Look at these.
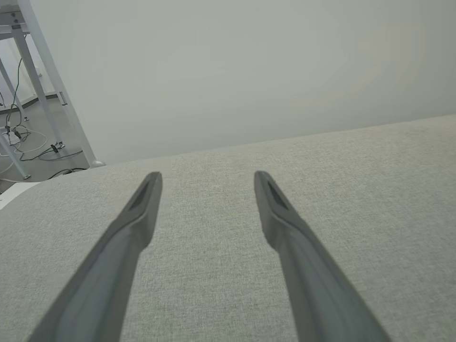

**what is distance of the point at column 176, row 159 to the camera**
15.5 inches

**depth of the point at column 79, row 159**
47.5 inches

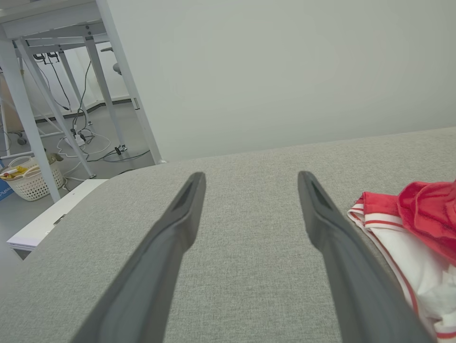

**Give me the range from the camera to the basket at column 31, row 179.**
47.0 inches

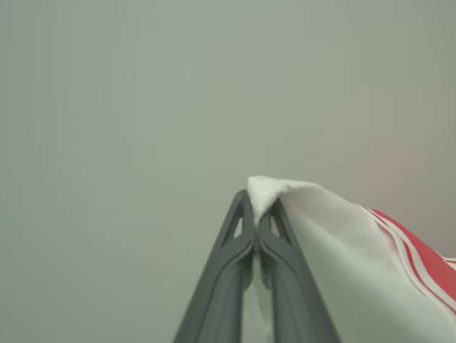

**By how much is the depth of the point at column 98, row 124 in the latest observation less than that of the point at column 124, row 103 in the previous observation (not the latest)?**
103.7 inches

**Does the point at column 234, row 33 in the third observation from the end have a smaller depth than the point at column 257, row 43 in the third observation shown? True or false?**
false

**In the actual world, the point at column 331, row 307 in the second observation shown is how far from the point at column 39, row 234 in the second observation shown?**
32.2 inches

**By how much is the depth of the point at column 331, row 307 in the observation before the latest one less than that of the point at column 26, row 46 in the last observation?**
5.2 inches

